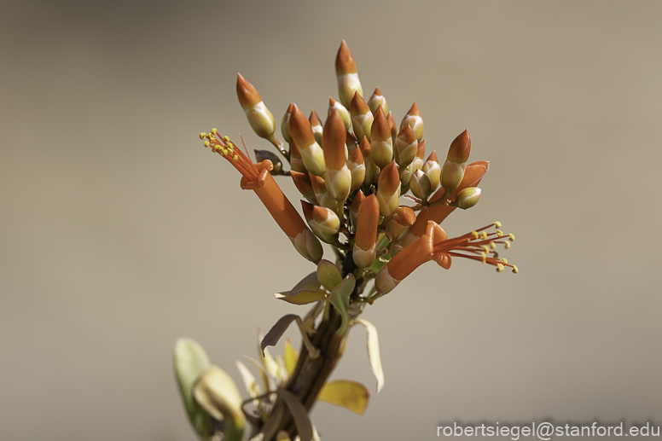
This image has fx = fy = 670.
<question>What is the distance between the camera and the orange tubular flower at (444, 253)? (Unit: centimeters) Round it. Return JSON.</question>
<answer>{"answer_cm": 12}</answer>
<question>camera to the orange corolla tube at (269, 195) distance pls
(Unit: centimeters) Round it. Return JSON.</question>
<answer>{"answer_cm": 13}</answer>
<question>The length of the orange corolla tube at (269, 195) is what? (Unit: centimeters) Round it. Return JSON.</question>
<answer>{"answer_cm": 3}</answer>
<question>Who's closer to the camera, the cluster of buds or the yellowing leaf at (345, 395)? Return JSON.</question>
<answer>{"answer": "cluster of buds"}</answer>
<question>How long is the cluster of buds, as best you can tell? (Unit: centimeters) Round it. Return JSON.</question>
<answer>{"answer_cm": 6}</answer>
